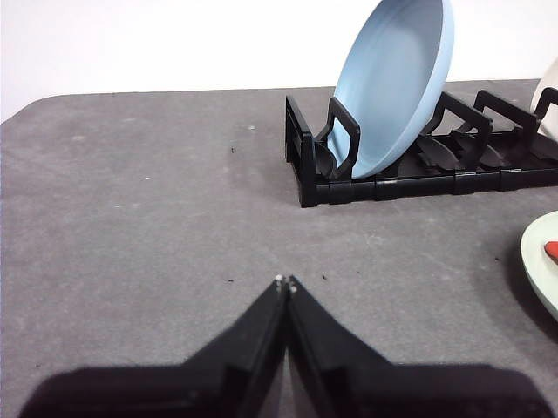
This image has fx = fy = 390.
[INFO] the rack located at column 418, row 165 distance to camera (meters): 0.45
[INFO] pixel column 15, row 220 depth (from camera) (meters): 0.37
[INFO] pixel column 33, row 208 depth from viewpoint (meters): 0.39
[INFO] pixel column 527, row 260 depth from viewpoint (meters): 0.29
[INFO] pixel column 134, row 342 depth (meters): 0.26
